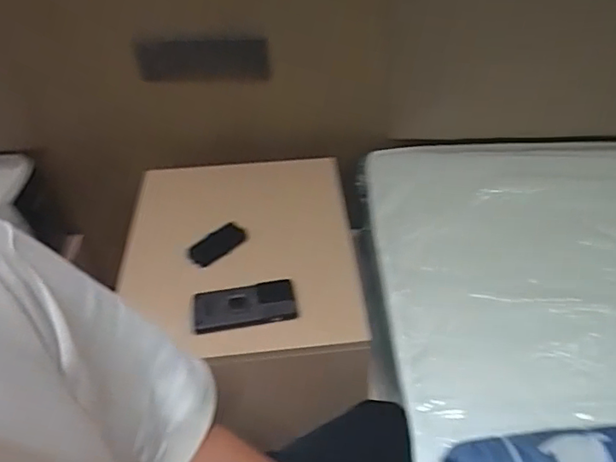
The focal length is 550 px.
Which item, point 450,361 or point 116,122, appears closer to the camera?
point 450,361

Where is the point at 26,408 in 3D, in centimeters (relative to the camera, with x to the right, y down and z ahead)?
(-12.6, 8.0, 25.8)

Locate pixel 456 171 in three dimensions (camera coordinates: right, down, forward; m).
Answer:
(0.327, -0.130, 1.180)

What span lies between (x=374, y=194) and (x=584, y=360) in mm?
504

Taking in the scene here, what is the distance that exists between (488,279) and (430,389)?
0.248 m

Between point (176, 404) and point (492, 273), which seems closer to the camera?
point (176, 404)

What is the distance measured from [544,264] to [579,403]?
0.290m

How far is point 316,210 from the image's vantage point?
1.226 m

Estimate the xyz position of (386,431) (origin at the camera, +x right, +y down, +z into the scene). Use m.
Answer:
(0.114, 0.290, 0.782)

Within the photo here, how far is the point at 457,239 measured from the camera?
1022 millimetres

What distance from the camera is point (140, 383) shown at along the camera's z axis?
0.385 meters

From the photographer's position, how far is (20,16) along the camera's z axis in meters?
1.144

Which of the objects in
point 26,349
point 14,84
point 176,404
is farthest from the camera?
point 14,84

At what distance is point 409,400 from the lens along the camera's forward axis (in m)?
0.785

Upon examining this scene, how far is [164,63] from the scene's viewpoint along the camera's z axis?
46.53 inches

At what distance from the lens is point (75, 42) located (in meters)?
1.170

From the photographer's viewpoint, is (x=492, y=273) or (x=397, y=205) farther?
(x=397, y=205)

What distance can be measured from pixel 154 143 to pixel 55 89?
23.3 cm

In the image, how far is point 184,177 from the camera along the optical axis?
1216mm

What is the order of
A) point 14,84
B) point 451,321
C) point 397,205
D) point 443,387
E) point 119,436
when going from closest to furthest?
point 119,436 < point 443,387 < point 451,321 < point 397,205 < point 14,84

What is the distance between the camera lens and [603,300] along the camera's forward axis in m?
0.876

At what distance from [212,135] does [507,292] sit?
2.448 feet

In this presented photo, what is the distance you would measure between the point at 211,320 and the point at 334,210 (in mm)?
442
